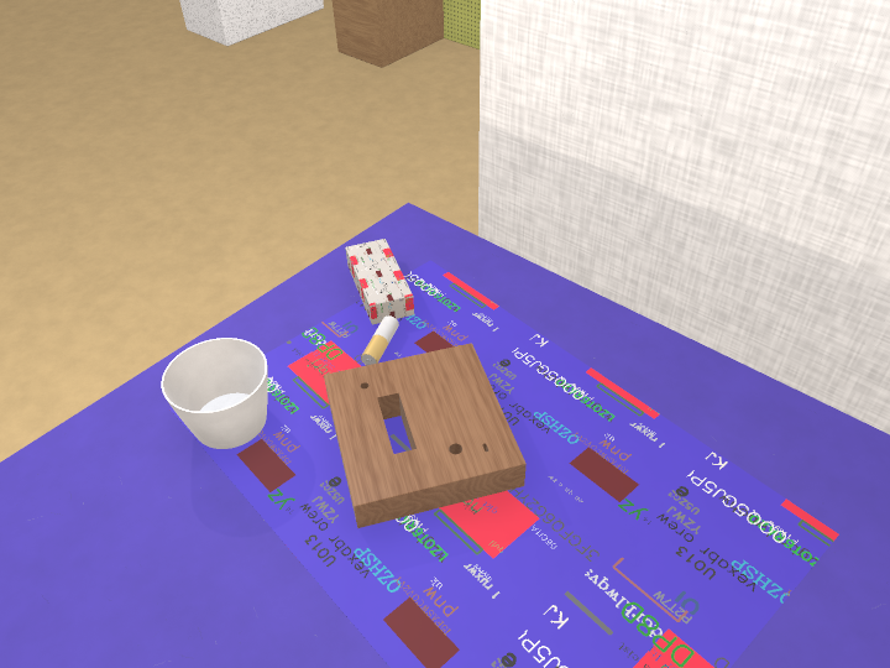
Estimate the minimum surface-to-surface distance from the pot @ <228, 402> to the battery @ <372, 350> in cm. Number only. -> 11.7
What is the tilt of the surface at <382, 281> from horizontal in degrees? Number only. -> 0
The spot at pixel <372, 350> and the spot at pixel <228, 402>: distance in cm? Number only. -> 17.3
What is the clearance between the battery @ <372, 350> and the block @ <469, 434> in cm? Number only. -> 2.8
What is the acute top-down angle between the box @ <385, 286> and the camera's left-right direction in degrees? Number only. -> 71
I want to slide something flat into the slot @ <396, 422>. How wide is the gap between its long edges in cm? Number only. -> 2.4
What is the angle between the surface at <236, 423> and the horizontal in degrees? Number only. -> 79
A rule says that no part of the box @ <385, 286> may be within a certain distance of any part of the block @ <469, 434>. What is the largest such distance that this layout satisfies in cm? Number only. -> 10.4
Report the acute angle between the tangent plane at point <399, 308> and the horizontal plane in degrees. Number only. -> 90
